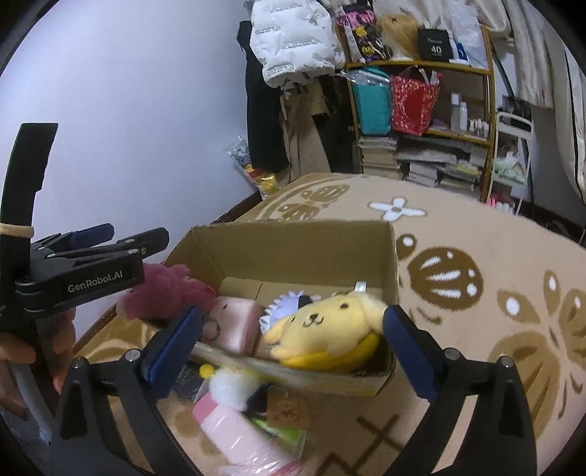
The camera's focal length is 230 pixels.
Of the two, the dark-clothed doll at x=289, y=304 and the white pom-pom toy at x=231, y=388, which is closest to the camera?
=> the white pom-pom toy
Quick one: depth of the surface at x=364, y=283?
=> approx. 25.5 cm
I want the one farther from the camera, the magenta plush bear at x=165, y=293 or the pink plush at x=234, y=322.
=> the pink plush
